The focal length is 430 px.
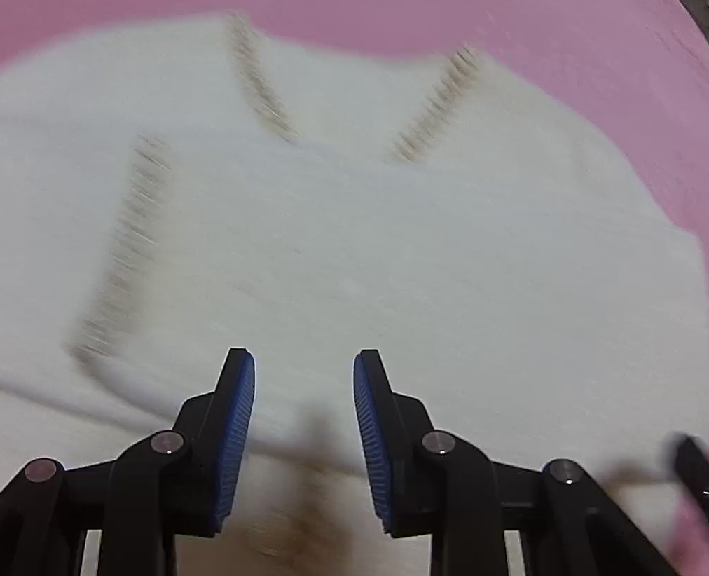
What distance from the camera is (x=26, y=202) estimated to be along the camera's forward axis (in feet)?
0.67

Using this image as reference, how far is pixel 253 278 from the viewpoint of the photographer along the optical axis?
214 mm

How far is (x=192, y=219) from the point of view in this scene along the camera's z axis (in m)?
0.22

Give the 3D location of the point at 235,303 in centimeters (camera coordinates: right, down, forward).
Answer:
(-5.8, 0.8, 20.8)

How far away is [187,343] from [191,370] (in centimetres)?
1.4

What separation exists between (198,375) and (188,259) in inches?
2.39

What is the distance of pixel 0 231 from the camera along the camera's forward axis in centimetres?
19.5

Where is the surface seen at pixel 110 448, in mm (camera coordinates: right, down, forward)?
(-118, 82, 178)

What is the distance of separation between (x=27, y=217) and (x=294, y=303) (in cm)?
17.1

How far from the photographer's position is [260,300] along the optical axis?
0.692 feet

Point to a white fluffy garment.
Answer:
(316,249)

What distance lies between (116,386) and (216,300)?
2.69 inches

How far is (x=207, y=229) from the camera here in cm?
21.8

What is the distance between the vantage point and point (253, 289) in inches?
8.35

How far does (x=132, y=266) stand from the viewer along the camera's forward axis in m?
0.20
